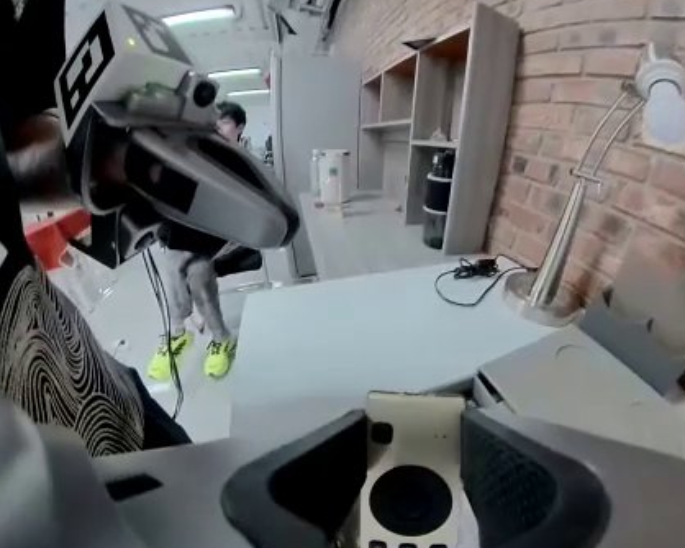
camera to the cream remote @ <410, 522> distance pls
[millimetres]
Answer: approx. 73 mm
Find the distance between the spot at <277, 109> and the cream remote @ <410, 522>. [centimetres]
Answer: approx. 181.3 cm
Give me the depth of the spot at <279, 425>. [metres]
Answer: approx. 0.242 m
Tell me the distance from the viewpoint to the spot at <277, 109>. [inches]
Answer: approx. 56.4 in
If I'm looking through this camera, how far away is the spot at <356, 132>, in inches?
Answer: approx. 61.6 in
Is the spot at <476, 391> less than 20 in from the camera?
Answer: yep
